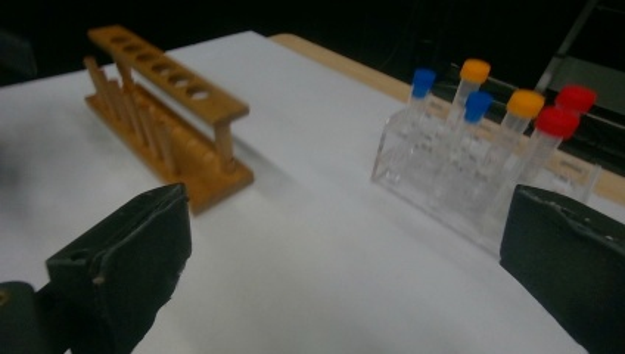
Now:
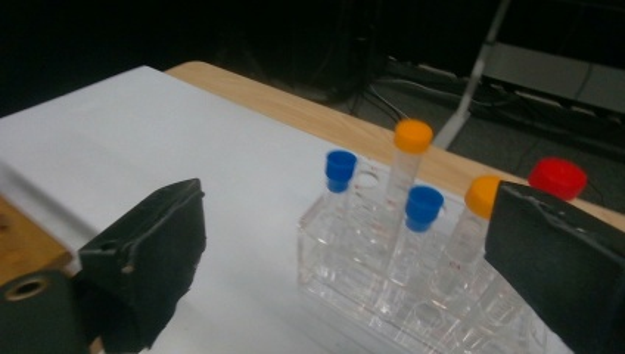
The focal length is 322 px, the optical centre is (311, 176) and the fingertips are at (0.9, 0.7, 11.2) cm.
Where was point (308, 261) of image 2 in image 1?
[385, 157]
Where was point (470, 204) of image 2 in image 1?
[512, 107]
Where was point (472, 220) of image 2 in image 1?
[513, 119]
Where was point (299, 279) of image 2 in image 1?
[373, 176]
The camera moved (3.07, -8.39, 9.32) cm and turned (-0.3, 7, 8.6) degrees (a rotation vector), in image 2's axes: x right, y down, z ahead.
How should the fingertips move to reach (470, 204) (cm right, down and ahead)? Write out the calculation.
Same point in image 1: (512, 107)
Lens distortion: small
Corrected for the turn = (512, 107) rotated by (0.3, -7, -8.6) degrees = (450, 85)
Shift in y = 85 - 204 = -119 px
Pixels from centre = 85 - 176 = -91 px
Depth = (focal length * move down - pixels from centre * move ahead) / shift = (322 * (-8.39) - (-91) * 9.32) / (-119) = (-2701.58 - (-848.12)) / (-119) = -1853.46 / (-119) = 15.6 cm
Right of the camera = (x - centre x) * depth / focal length = (470 - 311) * 15.6 / 322 = 7.7 cm
Down from the camera = (y - centre y) * depth / focal length = (204 - 176) * 15.6 / 322 = 1.4 cm
From the fingertips = (right, down, depth) - fingertips = (7.7, 1.4, 15.6) - (0.9, 0.7, 11.2) = (6.8, 0.7, 4.4) cm
Would the fingertips close on that exact spot? no
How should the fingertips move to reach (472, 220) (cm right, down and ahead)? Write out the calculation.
Same point in image 1: (513, 119)
Lens distortion: small
Corrected for the turn = (513, 119) rotated by (0.3, -7, -8.6) degrees = (452, 96)
Shift in y = 96 - 220 = -124 px
Pixels from centre = 96 - 176 = -80 px
Depth = (focal length * move down - pixels from centre * move ahead) / shift = (322 * (-8.39) - (-80) * 9.32) / (-124) = (-2701.58 - (-745.6)) / (-124) = -1955.98 / (-124) = 15.8 cm
Right of the camera = (x - centre x) * depth / focal length = (472 - 311) * 15.8 / 322 = 7.9 cm
Down from the camera = (y - centre y) * depth / focal length = (220 - 176) * 15.8 / 322 = 2.2 cm
From the fingertips = (right, down, depth) - fingertips = (7.9, 2.2, 15.8) - (0.9, 0.7, 11.2) = (7.0, 1.5, 4.6) cm
Would the fingertips close on that exact spot? no
